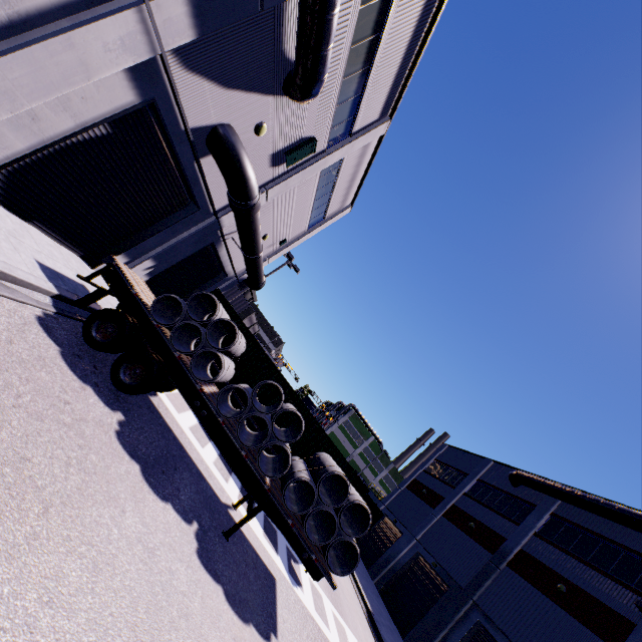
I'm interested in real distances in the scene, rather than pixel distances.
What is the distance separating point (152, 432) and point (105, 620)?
4684mm

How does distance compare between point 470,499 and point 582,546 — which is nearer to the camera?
point 582,546

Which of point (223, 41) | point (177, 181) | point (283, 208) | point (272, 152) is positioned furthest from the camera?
point (283, 208)

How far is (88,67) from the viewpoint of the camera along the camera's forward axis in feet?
20.2

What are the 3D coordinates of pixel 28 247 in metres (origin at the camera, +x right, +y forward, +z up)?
(-7.06, 7.75, 1.78)

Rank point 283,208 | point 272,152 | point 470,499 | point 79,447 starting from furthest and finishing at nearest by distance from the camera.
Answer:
point 470,499
point 283,208
point 272,152
point 79,447

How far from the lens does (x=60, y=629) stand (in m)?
3.15

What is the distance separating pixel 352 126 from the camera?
1477 cm

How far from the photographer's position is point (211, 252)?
55.7ft

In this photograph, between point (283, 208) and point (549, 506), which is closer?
point (283, 208)

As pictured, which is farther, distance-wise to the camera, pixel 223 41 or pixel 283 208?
pixel 283 208

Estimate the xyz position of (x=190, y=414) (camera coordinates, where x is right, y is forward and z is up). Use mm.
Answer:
(-4801, 11773, -3440)

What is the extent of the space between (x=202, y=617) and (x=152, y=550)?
1335mm

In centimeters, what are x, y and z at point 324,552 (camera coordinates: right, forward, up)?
(9, 789, -569)

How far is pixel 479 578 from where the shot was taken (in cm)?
2064

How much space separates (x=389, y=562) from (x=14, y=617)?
31.2 metres

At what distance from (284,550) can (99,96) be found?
46.4ft

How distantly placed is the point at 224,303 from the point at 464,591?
23.3m

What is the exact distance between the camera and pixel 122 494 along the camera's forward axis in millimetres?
5363

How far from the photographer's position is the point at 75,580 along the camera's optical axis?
3627mm

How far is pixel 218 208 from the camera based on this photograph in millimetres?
13344

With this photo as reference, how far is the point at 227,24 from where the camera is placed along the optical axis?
7.12 meters

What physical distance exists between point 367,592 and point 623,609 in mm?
12888
